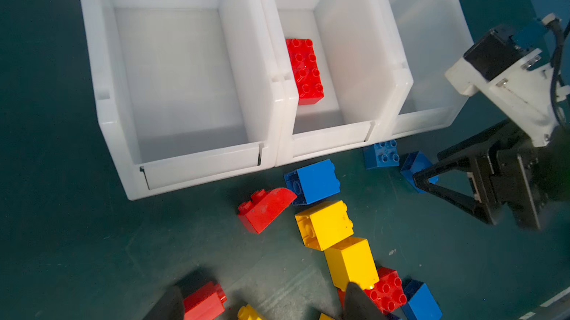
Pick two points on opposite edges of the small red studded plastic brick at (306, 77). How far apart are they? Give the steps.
Actual size ≈ 6.6 cm
Opposite edges: (299, 39), (312, 104)
Size in the image = √((312 - 299)² + (104 - 39)²) = 66 px
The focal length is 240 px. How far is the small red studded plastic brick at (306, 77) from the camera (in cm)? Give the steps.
Distance from the camera = focal length × actual size / size in the image = 240 × 6.6 / 66 = 24.0 cm
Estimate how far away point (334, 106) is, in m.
0.28
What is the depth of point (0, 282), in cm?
17.0
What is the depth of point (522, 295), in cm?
32.9
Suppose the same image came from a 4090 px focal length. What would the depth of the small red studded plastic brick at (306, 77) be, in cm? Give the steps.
Distance from the camera = focal length × actual size / size in the image = 4090 × 6.6 / 66 = 409.0 cm
